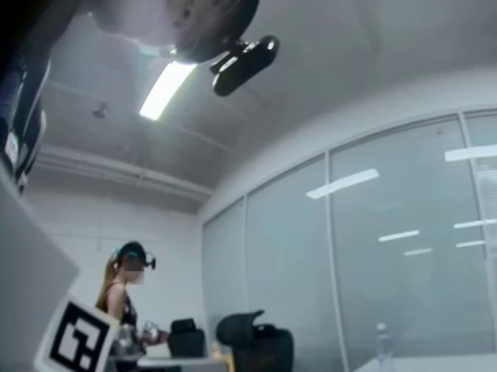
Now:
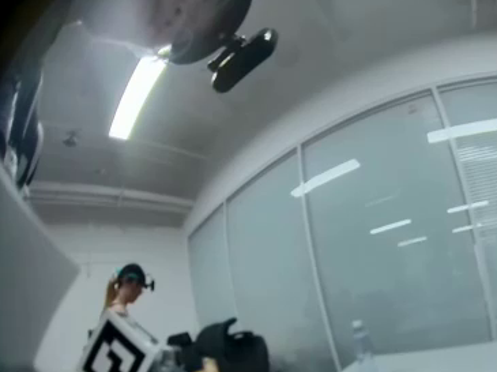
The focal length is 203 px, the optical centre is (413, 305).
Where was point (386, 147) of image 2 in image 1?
[411, 164]
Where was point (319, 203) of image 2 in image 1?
[340, 206]
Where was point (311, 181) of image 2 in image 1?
[332, 184]
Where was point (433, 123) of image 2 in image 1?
[457, 143]
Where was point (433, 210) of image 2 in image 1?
[451, 228]
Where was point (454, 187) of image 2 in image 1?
[471, 203]
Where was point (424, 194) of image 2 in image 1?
[443, 212]
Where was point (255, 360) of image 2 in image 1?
[276, 353]
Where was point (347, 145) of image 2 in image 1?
[375, 155]
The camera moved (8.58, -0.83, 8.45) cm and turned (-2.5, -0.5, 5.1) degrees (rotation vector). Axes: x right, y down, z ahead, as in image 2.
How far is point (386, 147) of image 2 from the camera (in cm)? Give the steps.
Same point in image 1: (411, 164)
Lens distortion: too large to triangulate
Estimated depth: about 113.1 cm
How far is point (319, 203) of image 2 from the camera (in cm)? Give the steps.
Same point in image 1: (340, 206)
Lens distortion: too large to triangulate
Estimated depth: about 129.3 cm
